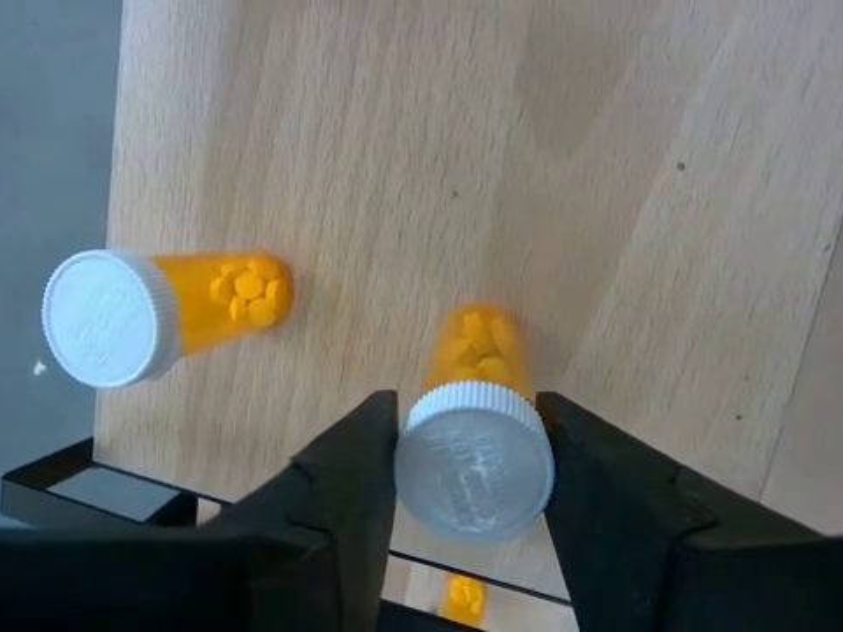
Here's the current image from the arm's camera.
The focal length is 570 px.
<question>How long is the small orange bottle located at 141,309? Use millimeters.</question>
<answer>59 millimeters.</answer>
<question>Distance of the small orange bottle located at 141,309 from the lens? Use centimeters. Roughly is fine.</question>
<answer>11 centimeters.</answer>
